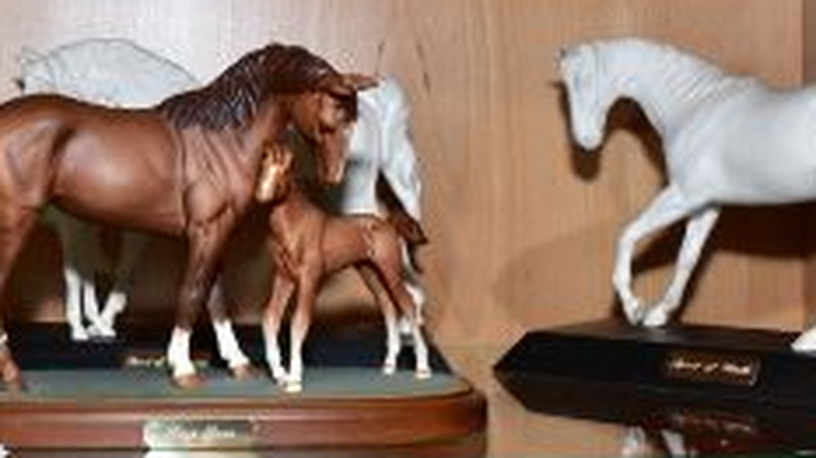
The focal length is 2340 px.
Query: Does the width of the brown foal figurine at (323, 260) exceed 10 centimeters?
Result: nope
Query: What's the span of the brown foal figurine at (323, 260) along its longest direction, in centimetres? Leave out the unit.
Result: 11.1
